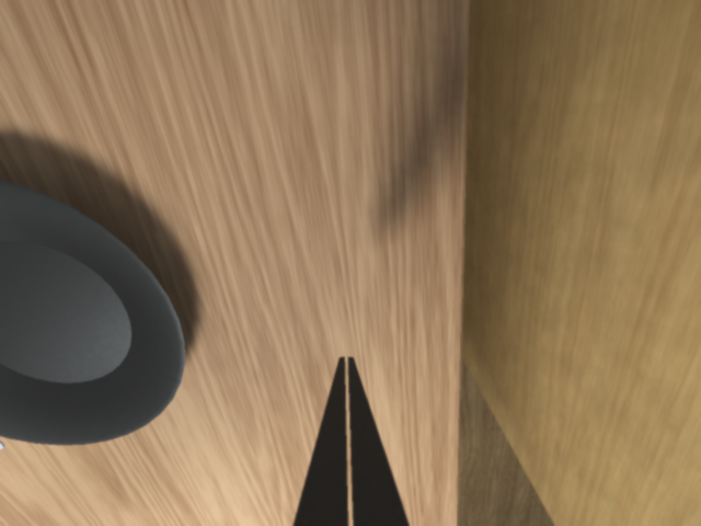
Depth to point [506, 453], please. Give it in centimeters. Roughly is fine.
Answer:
Approximately 142 centimeters.
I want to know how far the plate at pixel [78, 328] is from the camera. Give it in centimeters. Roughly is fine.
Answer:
About 17 centimeters.
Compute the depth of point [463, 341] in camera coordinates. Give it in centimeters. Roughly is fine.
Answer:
Looks like 107 centimeters.
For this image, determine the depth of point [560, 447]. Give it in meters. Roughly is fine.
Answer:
Close to 0.59 meters.
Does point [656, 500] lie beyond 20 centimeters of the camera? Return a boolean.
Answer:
True
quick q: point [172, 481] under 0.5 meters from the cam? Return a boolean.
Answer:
True
